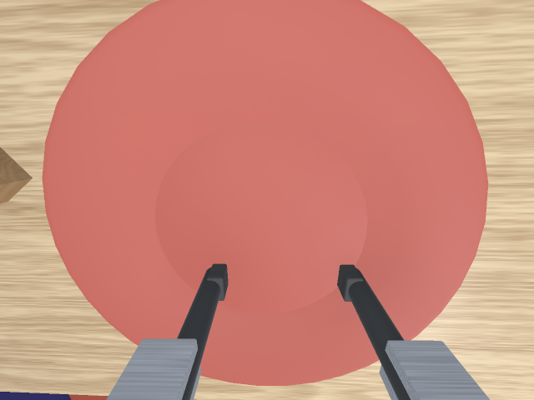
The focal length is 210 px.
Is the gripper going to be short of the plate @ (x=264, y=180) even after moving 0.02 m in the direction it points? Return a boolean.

False

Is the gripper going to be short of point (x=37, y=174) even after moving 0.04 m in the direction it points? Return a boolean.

False

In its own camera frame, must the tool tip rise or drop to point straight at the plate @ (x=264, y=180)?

Up

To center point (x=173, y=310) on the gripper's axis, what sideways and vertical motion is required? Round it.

Left by 0.08 m / down by 0.04 m

